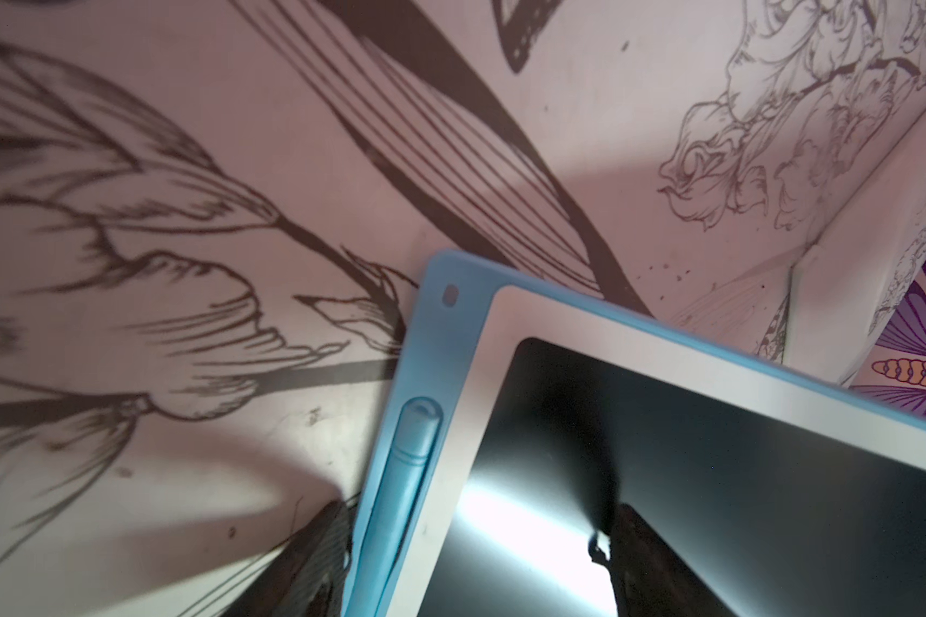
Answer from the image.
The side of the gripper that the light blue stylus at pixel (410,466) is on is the left.
